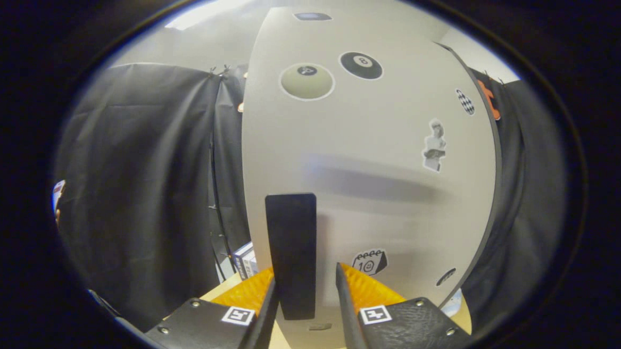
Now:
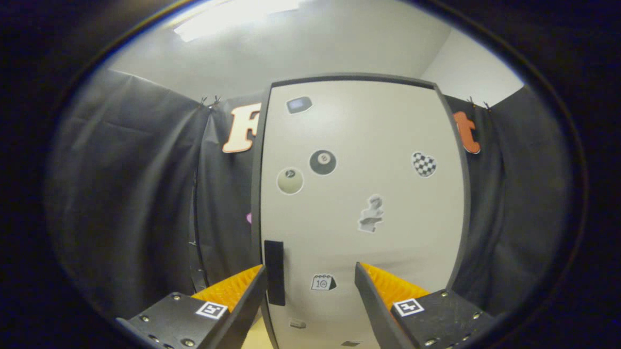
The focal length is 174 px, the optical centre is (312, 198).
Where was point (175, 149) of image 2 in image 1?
[188, 116]
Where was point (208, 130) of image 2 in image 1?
[221, 95]
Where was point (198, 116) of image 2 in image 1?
[209, 84]
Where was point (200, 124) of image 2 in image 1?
[212, 91]
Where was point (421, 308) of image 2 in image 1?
on the gripper
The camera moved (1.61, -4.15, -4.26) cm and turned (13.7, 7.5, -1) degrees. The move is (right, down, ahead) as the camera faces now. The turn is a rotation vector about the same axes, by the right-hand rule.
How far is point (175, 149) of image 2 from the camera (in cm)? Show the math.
In image 1: (188, 116)
Lens distortion: too large to triangulate
Depth by eye ≈ 61.6 cm
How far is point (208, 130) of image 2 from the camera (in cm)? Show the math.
In image 1: (221, 95)
Lens distortion: too large to triangulate
Depth by eye ≈ 79.4 cm
